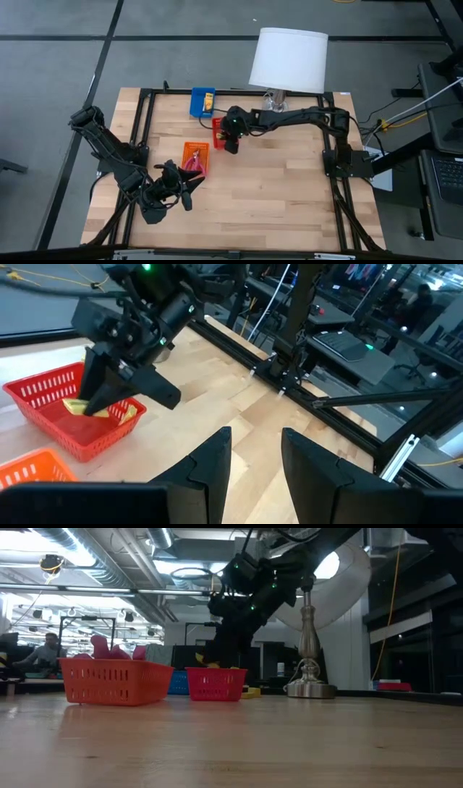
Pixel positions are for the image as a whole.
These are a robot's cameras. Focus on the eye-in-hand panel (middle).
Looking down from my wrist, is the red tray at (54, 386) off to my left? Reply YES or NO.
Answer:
YES
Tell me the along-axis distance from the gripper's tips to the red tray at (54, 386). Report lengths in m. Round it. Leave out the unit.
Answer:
0.26
